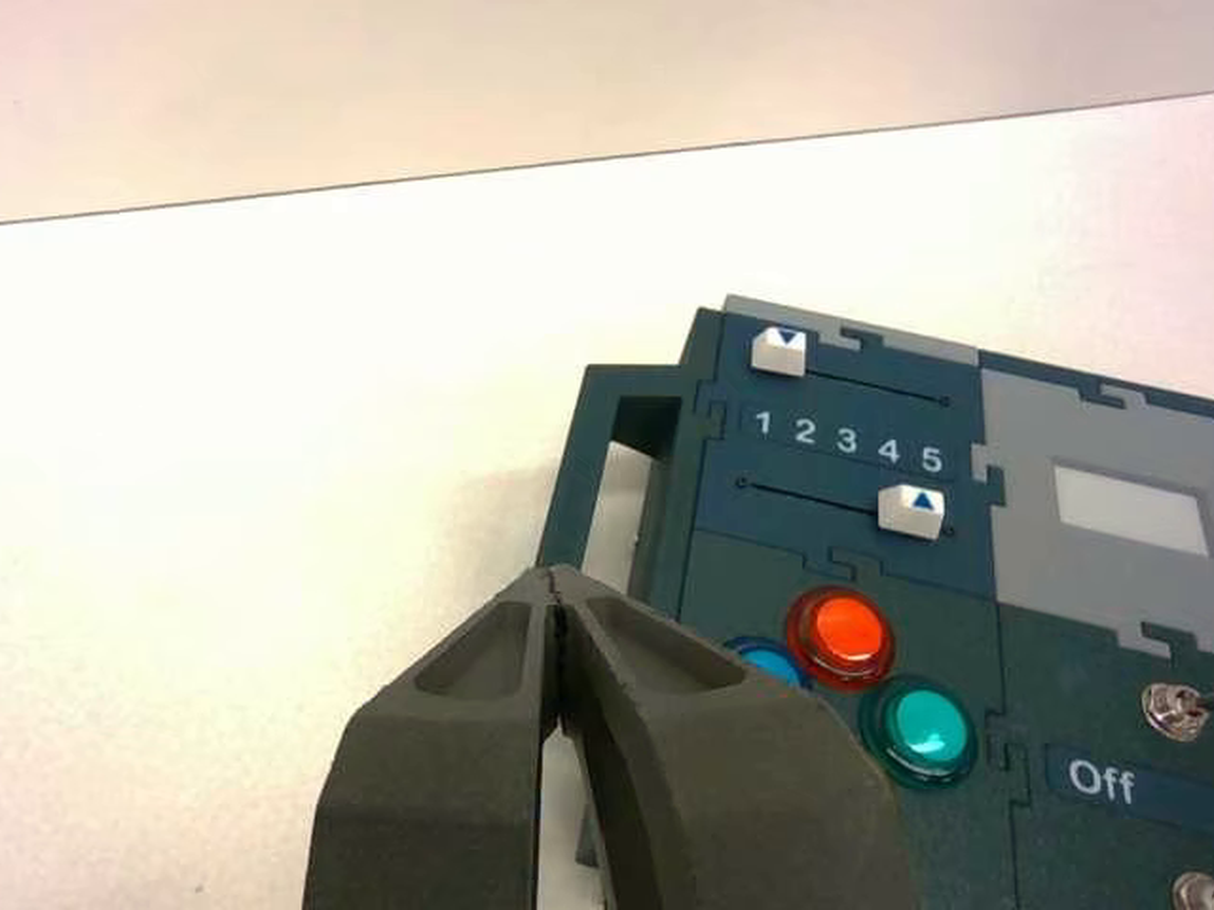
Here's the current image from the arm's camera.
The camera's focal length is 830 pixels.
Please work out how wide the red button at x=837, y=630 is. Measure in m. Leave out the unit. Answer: 0.031
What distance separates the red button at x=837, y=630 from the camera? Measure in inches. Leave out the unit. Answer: 9.8
